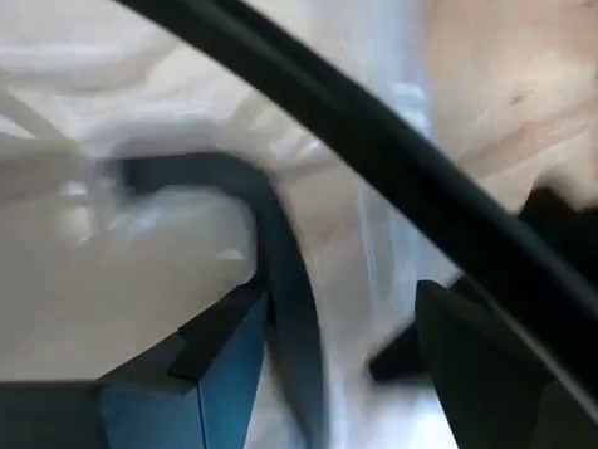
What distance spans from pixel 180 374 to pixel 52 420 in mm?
25

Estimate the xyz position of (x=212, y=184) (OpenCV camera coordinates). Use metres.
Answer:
(-0.028, -0.013, 0.134)

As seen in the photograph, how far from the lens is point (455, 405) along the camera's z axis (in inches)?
3.27

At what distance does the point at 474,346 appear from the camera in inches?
2.95

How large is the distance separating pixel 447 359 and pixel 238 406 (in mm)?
45

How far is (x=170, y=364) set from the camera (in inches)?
2.50

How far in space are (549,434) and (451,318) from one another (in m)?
0.029

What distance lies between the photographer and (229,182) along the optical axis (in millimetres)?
136

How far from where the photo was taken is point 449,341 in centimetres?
8.4

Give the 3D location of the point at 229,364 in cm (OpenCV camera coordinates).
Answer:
(-1.3, 2.5, 7.4)

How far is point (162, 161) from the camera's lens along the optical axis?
0.128 metres

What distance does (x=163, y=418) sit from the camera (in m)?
0.048

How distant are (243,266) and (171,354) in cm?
6.8

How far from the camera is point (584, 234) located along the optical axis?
0.400 ft

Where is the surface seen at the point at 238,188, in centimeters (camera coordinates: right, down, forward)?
(-2.0, -1.2, 13.7)

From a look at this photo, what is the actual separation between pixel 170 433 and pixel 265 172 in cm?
10.1

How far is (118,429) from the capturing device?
0.127ft
